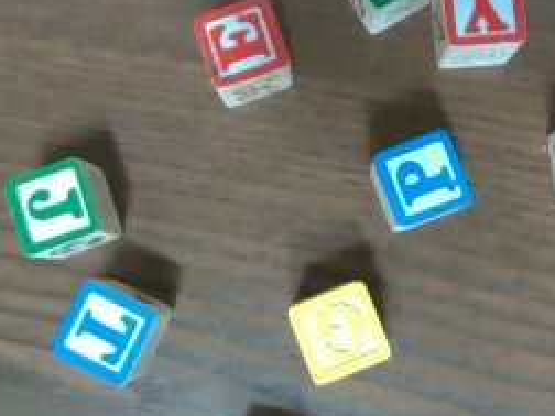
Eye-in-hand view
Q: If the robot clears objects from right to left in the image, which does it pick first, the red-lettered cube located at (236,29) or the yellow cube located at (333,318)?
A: the yellow cube
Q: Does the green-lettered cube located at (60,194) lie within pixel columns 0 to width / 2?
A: yes
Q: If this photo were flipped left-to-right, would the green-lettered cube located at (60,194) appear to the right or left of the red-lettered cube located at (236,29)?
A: right
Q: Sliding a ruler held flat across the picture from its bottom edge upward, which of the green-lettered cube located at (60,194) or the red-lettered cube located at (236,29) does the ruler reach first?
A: the green-lettered cube
